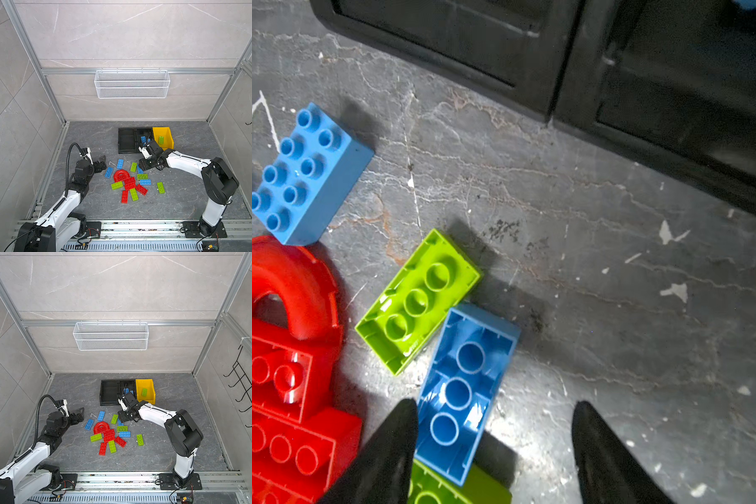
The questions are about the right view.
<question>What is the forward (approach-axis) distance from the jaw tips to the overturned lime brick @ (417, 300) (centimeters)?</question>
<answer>Estimated 5.6 centimeters.</answer>
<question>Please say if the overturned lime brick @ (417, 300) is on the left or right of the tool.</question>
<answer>I'm going with left.</answer>
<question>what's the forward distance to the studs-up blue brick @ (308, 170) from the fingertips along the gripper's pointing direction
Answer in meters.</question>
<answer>Approximately 0.085 meters.</answer>
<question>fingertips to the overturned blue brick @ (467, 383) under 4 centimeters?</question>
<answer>Yes.</answer>
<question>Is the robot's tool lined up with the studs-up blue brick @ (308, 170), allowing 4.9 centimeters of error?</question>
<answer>No.</answer>
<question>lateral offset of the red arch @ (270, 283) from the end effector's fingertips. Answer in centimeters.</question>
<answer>I'd say 12.1 centimeters left.</answer>
